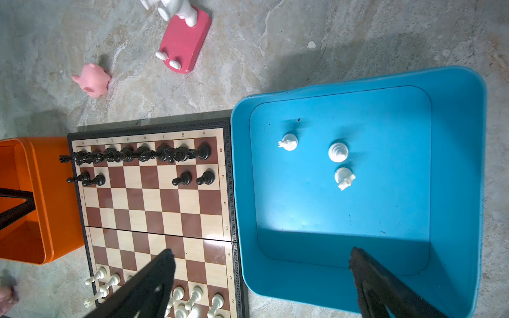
1. To place a caption next to the black pawn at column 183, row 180 inside the gap between the black pawn and the gripper, should it sit to the left or right of the black pawn?
Right.
2. Swinging the camera to the left, is the pink pig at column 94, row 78 lost from view earlier or later than the middle of the current shot?
Later.
3. If this photo were mirrored by mistake, on which side of the black pawn would the pink pig appear, left or right?
Right.
